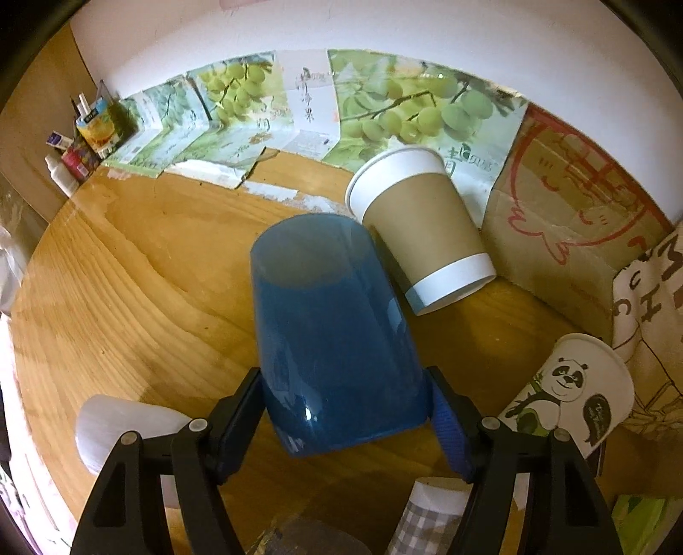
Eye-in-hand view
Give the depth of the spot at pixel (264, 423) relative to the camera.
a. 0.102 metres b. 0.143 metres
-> b
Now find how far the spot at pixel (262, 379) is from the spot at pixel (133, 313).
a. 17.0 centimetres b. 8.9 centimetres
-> a
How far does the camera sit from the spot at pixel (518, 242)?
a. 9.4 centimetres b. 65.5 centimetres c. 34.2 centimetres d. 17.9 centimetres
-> d
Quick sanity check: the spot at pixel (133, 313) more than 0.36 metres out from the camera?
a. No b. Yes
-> a
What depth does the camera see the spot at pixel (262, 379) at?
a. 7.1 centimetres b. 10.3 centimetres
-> b
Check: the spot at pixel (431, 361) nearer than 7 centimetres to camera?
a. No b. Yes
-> a
